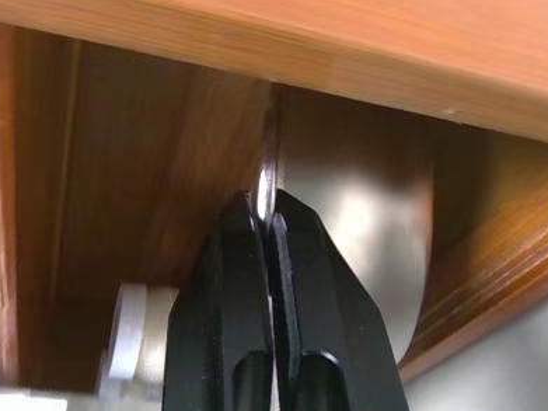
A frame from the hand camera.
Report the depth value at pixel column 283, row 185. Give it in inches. Roughly 4.7 in from the viewpoint.
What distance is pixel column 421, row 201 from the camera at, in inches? Depth: 5.3 in.
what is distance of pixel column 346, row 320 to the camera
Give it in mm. 79 mm or so.
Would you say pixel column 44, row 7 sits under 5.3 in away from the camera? Yes
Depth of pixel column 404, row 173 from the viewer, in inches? Roughly 5.2 in.
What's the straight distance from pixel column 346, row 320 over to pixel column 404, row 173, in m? It comes to 0.061 m.
